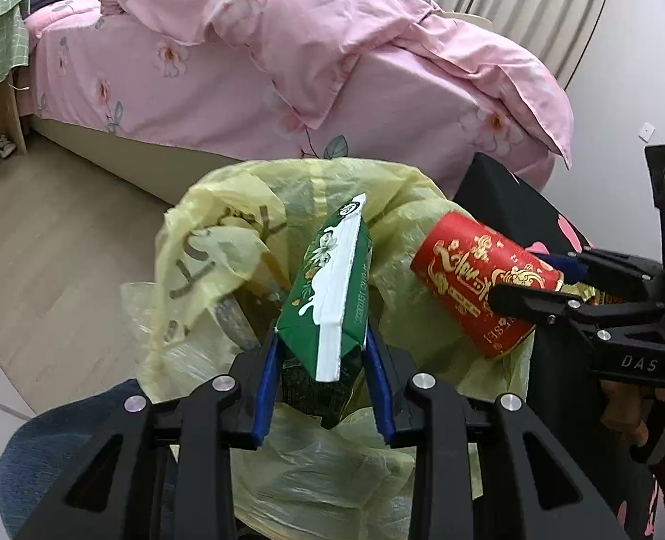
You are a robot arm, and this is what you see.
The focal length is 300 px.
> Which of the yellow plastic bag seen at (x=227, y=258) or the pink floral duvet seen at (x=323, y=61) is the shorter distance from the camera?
The yellow plastic bag, it seems.
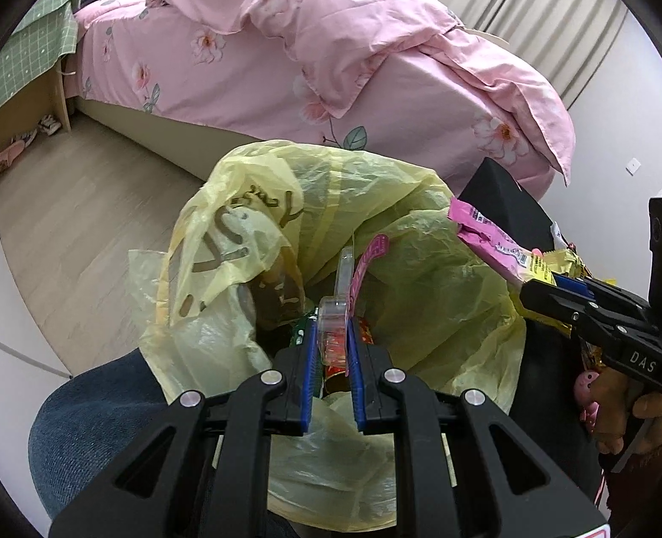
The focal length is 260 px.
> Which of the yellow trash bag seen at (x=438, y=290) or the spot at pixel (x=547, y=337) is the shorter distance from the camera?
The spot at pixel (x=547, y=337), it seems.
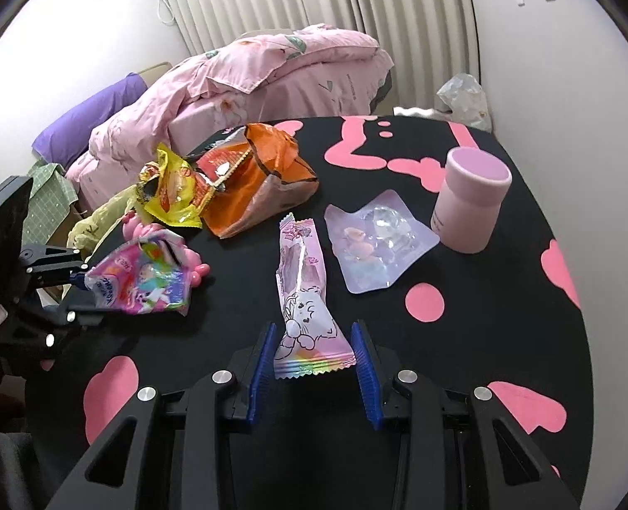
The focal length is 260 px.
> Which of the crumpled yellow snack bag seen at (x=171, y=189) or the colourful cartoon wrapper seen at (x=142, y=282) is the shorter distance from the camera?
The colourful cartoon wrapper, it seems.
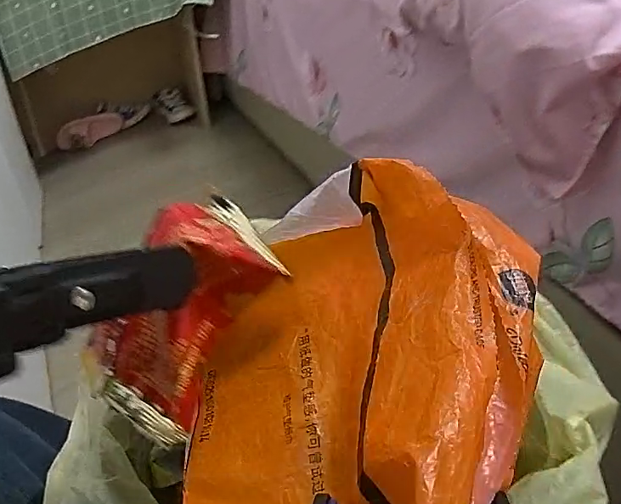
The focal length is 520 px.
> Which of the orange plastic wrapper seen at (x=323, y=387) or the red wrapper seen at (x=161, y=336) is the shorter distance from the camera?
The orange plastic wrapper, it seems.
